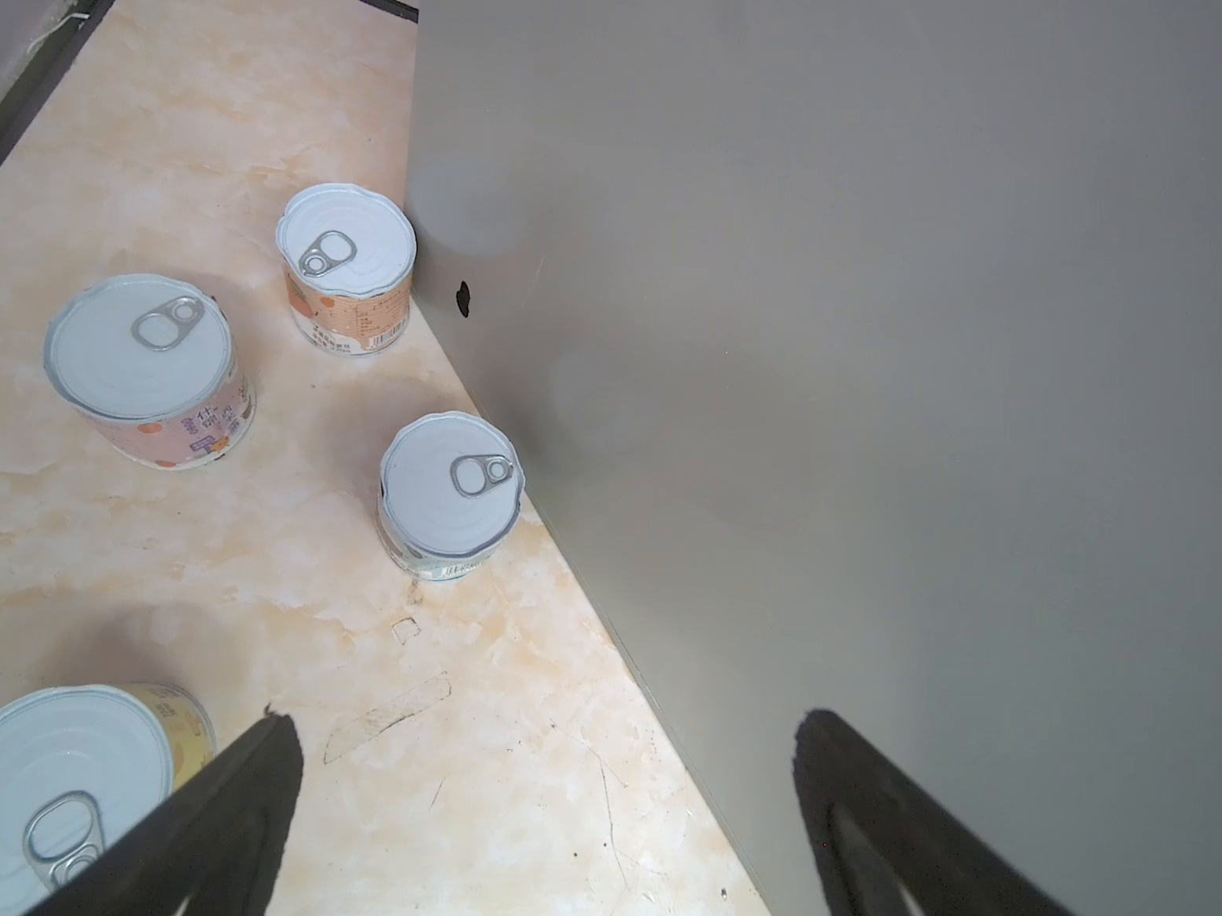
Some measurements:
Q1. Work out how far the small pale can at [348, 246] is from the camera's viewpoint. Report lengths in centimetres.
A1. 29.9 cm

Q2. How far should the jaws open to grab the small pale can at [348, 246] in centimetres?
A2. 6.6 cm

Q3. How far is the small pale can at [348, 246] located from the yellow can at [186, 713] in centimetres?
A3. 23.2 cm

